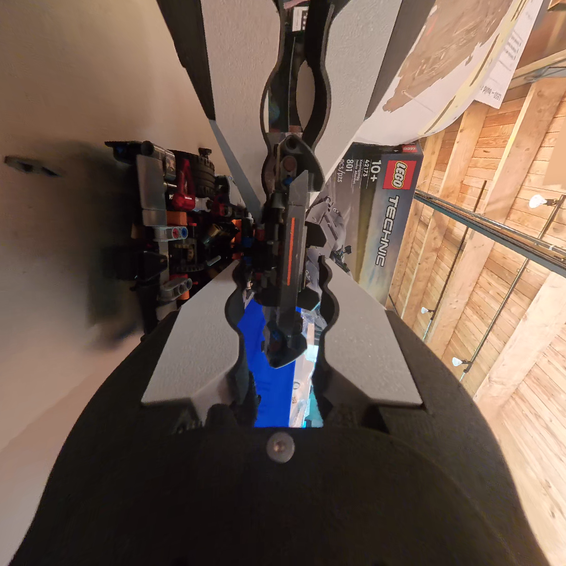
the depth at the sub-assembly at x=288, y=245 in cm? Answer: 10.8 cm
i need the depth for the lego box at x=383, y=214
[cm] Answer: 38.7 cm
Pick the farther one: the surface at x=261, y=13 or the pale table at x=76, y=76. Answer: the pale table at x=76, y=76
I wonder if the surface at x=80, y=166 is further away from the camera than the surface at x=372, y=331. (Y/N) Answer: Y
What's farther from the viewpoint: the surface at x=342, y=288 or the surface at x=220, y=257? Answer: the surface at x=220, y=257
